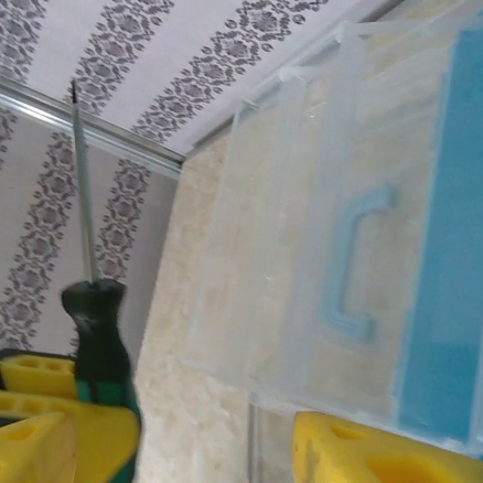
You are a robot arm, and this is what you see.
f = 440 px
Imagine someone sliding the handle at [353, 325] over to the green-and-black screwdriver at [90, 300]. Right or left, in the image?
left
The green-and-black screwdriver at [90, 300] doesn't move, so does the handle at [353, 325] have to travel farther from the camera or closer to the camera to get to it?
closer
